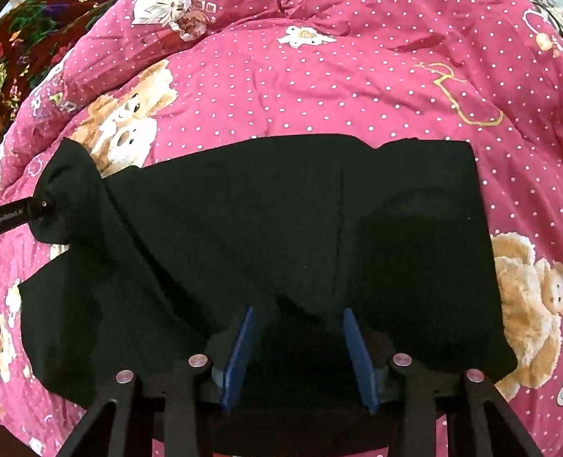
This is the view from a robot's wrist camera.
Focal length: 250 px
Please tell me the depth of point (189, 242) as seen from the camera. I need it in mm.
173 mm
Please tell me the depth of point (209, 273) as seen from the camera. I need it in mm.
167 mm
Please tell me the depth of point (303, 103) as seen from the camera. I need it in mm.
214 mm
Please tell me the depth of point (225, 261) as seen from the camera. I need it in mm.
168 mm
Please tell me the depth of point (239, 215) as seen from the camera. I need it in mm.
174 mm
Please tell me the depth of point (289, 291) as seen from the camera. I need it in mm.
154 mm
